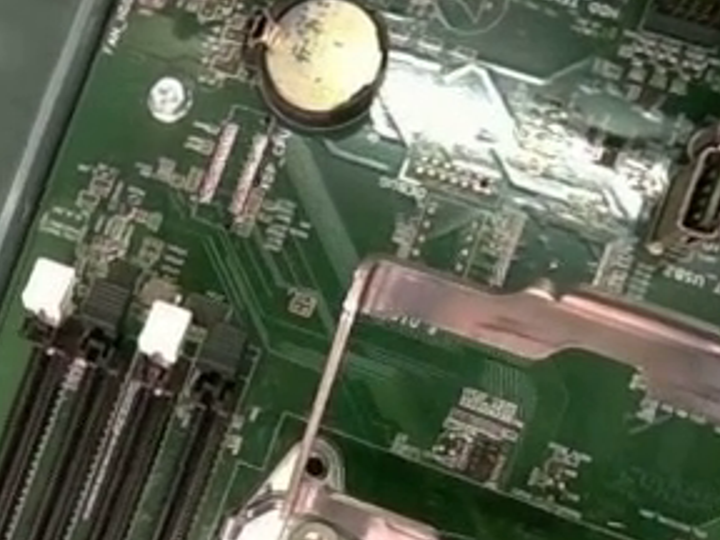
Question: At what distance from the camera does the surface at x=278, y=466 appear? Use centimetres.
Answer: 16.7 cm.

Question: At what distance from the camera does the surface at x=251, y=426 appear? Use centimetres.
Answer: 16.9 cm.

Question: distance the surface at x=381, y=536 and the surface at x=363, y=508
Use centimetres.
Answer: 0.6 cm.

